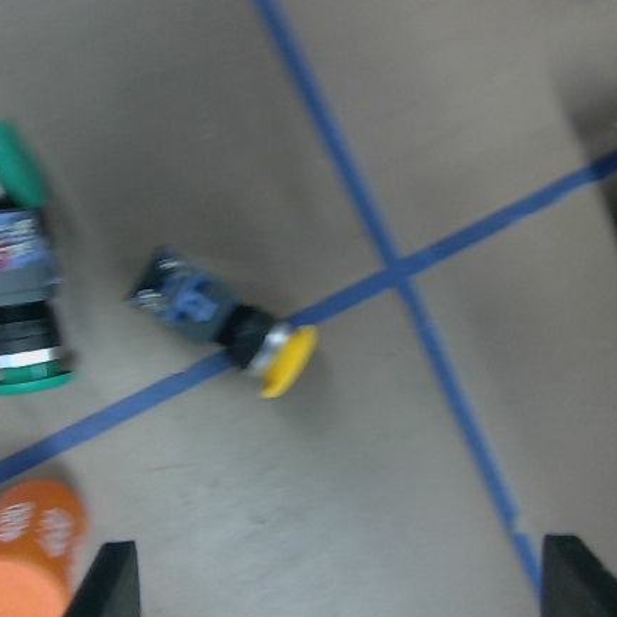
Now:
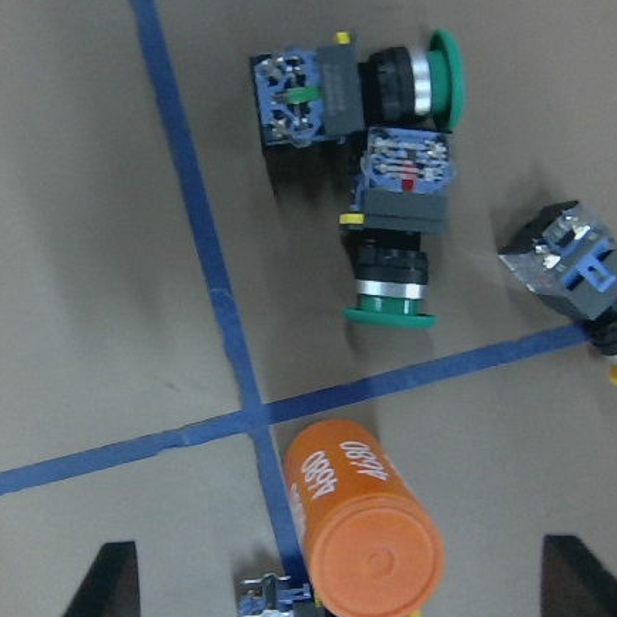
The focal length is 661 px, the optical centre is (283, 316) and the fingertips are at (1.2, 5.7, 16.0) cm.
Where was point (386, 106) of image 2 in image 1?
out of view
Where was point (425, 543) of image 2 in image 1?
[38, 588]
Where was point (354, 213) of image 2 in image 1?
out of view
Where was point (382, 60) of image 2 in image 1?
out of view
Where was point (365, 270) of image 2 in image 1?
out of view
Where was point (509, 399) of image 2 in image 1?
[193, 424]
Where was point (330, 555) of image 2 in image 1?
out of view
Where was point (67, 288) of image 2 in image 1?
out of view
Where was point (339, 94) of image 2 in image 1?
out of view
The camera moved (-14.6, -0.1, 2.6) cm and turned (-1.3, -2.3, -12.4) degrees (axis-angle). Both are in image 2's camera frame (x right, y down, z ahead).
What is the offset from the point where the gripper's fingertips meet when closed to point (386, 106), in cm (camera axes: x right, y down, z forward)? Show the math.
Same point in image 1: out of view, so can't triangulate
Estimated depth ≈ 24.6 cm
Right of the camera = (x - centre x) * depth / focal length = (386 - 283) * 24.6 / 661 = 3.8 cm
Down from the camera = (y - centre y) * depth / focal length = (106 - 316) * 24.6 / 661 = -7.8 cm
Offset = (right, down, depth) - fingertips = (3.8, -7.8, 24.6) - (1.2, 5.7, 16.0) = (2.6, -13.5, 8.6) cm
If I closed now, would that point be between the fingertips? no
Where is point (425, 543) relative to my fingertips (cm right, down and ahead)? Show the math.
Same point in image 1: (38, 588)
Lens distortion: small
With the camera's turn undone = (38, 588) rotated by (1.3, 2.3, 12.4) degrees = (20, 512)
Shift in x = 20 - 425 = -405 px
Pixels from centre = 20 - 283 = -263 px
Depth = (focal length * move right - pixels from centre * move ahead) / shift = (661 * (-14.6) - (-263) * 2.6) / (-405) = (-9650.6 - (-683.8)) / (-405) = -8966.8 / (-405) = 22.1 cm
Right of the camera = (x - centre x) * depth / focal length = (425 - 283) * 22.1 / 661 = 4.7 cm
Down from the camera = (y - centre y) * depth / focal length = (543 - 316) * 22.1 / 661 = 7.6 cm
Offset = (right, down, depth) - fingertips = (4.7, 7.6, 22.1) - (1.2, 5.7, 16.0) = (3.5, 1.9, 6.1) cm
If I closed now, would that point be between the fingertips? no
